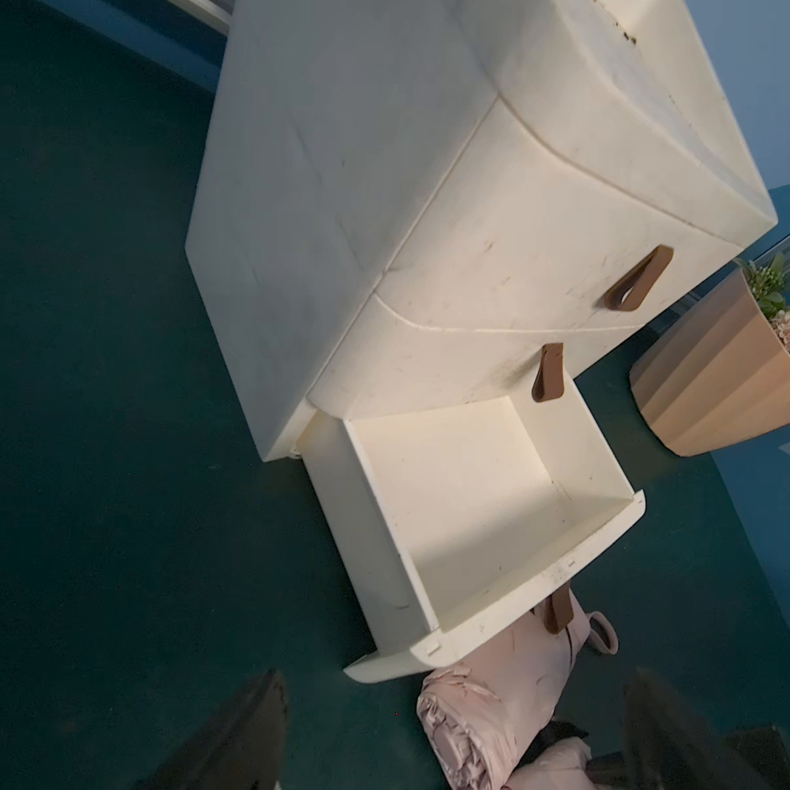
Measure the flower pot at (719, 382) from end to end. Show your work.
Real size ≈ 16.0 cm
Endpoints: (677, 322), (754, 436)
Size in pixels = sqrt((754 - 677)^2 + (436 - 322)^2) = 138 px
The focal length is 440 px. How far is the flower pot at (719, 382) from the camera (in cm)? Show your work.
Distance from the camera = focal length * real size / size in pixels = 440 * 16.0 / 138 = 51.0 cm
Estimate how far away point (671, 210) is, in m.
0.181
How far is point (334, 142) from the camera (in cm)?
16.3
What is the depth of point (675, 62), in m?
0.301
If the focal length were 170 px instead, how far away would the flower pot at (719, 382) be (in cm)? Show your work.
Distance from the camera = focal length * real size / size in pixels = 170 * 16.0 / 138 = 19.7 cm
